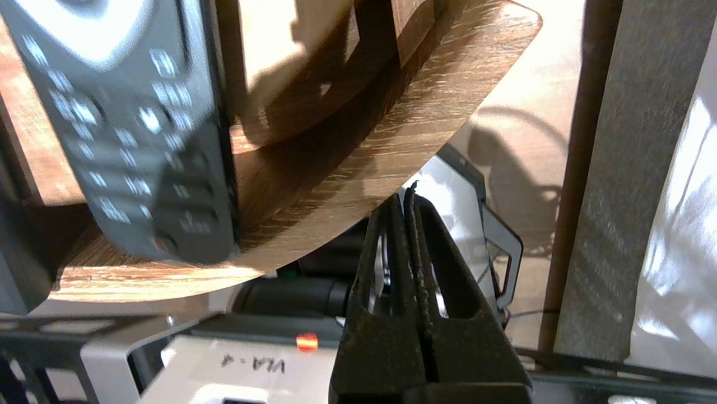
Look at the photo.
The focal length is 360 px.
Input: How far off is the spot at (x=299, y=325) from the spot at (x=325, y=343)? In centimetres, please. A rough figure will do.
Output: 3
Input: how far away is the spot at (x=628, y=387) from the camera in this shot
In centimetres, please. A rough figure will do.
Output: 29
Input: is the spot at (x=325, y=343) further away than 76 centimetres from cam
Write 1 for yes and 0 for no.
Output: 0
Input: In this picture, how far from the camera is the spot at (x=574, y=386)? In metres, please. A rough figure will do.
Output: 0.30
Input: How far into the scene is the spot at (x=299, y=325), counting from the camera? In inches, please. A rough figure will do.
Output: 13
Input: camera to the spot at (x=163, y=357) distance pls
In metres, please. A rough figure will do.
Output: 0.31
